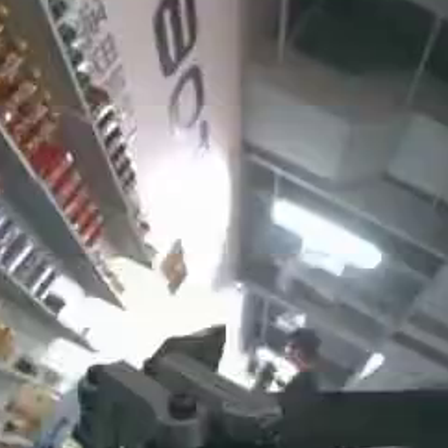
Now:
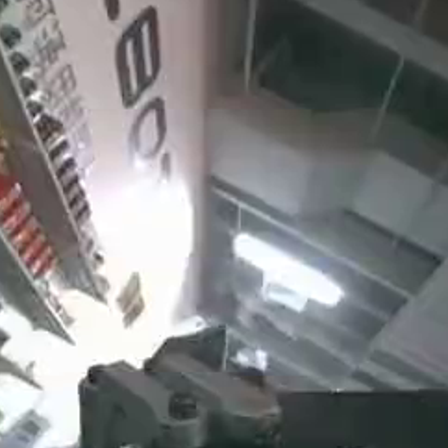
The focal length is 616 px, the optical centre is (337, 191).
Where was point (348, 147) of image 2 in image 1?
[386, 110]
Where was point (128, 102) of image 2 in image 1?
[168, 71]
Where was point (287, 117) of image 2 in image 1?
[324, 82]
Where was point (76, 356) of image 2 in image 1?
[128, 322]
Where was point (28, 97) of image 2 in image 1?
[76, 67]
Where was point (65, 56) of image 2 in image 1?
[106, 26]
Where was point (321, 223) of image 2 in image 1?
[358, 187]
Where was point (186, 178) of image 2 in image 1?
[224, 146]
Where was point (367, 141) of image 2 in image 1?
[404, 104]
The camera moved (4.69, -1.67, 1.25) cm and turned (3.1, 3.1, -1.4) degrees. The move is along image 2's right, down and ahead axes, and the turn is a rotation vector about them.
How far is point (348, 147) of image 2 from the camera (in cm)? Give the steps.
In image 1: (386, 110)
Lens distortion: small
Corrected for the turn = (386, 110) rotated by (-3.1, -3.1, 1.4) degrees = (354, 145)
Disparity in x = 354 - 348 = 6 px, too small to triangulate
Depth: about 516.7 cm
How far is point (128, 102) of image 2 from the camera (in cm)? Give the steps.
In image 1: (168, 71)
Lens distortion: small
Corrected for the turn = (168, 71) rotated by (-3.1, -3.1, 1.4) degrees = (136, 99)
Disparity in x = 136 - 128 = 8 px, too small to triangulate
Depth: about 391.7 cm
